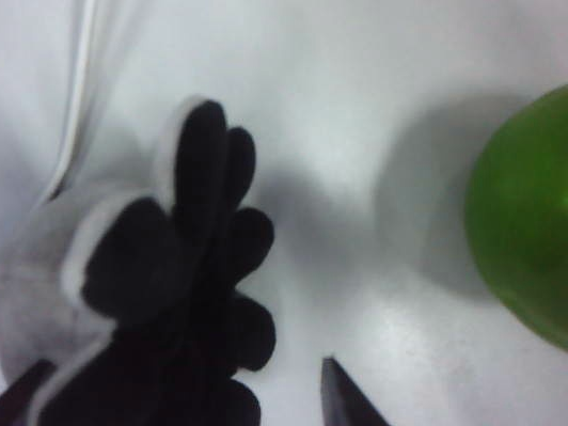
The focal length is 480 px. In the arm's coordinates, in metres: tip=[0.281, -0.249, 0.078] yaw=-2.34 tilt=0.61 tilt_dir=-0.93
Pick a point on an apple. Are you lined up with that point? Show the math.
Apple: pixel (517, 195)
Where the gripper would land if it went straight down: (186, 336)
Offset right in the image ~ 0.080 m
Offset up in the image ~ 0.035 m
Image right, in the arm's axes = (cos(yaw), sin(yaw)) = (cos(-2.34), sin(-2.34)) = (-0.696, -0.718)
Image up, in the arm's axes = (-sin(yaw), cos(yaw)) = (0.718, -0.696)
Move = offset right * image right + offset up * image up = 0.080 * (-0.696, -0.718) + 0.035 * (0.718, -0.696) = (-0.031, -0.082) m
Target = tip + move = (0.281, -0.249) + (-0.031, -0.082) = (0.250, -0.331) m
Distance to move = sqrt((-0.031)**2 + (-0.082)**2) = 0.088 m
Lined up (within 0.02 m)? 0.088 >= 0.02, so no
